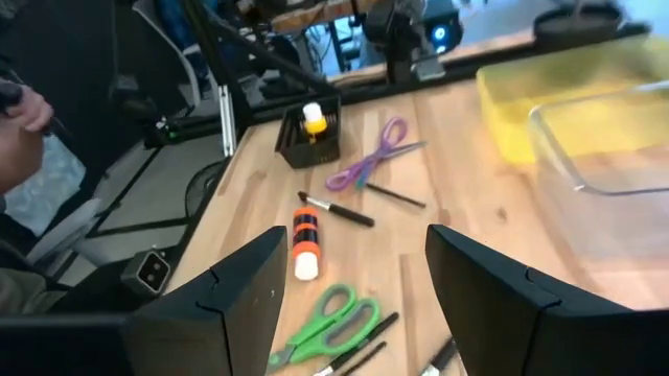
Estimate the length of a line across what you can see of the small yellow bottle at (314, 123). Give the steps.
Real span ≈ 5.7 cm
Edges: (307, 103), (320, 137)
Span in the image = √((320 - 307)² + (137 - 103)²) = 36 px
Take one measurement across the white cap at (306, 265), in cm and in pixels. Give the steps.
Real span ≈ 3.2 cm
Edges: (306, 252), (306, 280)
Span in the image = 280 - 252 = 28 px
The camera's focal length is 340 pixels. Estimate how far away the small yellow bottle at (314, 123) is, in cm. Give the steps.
Depth = focal length × real span / span in the image = 340 × 5.7 / 36 = 53.8 cm
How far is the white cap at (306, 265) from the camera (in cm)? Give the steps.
Depth = focal length × real span / span in the image = 340 × 3.2 / 28 = 38.9 cm
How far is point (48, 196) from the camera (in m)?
2.073
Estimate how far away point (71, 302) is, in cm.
68.8
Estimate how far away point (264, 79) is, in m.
0.841
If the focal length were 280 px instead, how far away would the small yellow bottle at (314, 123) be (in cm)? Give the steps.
Depth = focal length × real span / span in the image = 280 × 5.7 / 36 = 44.3 cm
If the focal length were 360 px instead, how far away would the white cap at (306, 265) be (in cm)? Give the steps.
Depth = focal length × real span / span in the image = 360 × 3.2 / 28 = 41.1 cm
